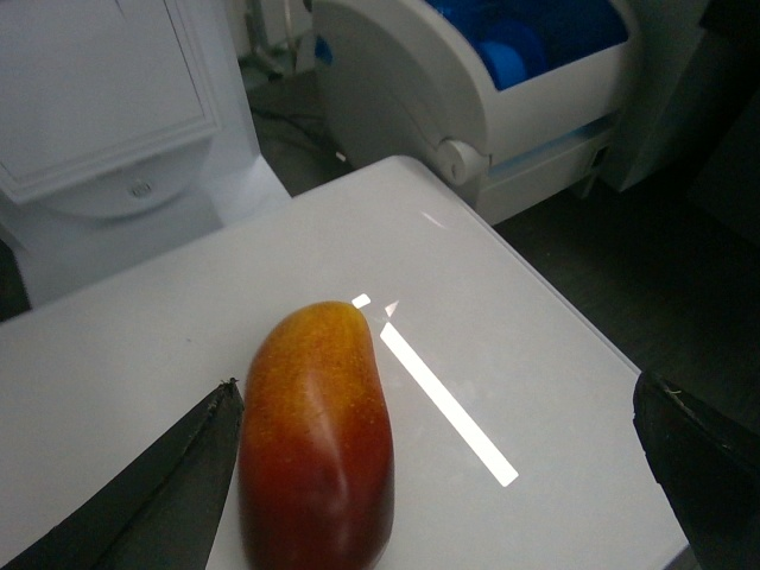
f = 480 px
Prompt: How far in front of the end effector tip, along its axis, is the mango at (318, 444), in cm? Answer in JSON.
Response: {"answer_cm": 4.2}

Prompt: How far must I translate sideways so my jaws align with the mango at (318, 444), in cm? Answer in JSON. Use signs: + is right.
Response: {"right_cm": -3.4}

